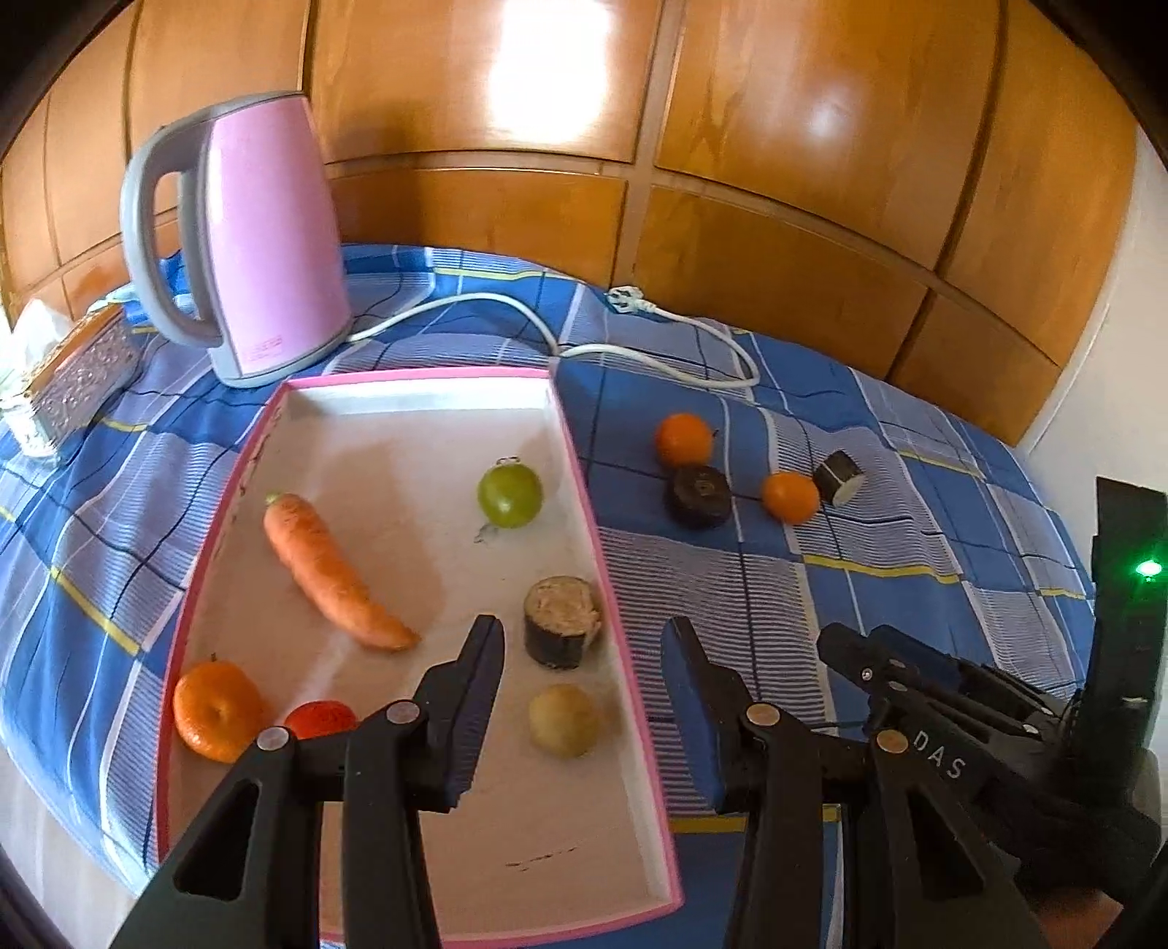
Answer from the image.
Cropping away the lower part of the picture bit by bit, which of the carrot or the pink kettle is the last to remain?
the pink kettle
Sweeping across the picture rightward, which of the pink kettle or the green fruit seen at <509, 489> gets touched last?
the green fruit
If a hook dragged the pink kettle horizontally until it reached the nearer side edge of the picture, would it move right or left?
left
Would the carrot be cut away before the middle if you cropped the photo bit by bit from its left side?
yes
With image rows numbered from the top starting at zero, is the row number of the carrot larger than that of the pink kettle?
yes
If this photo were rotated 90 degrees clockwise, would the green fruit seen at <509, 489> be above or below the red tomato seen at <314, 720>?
below
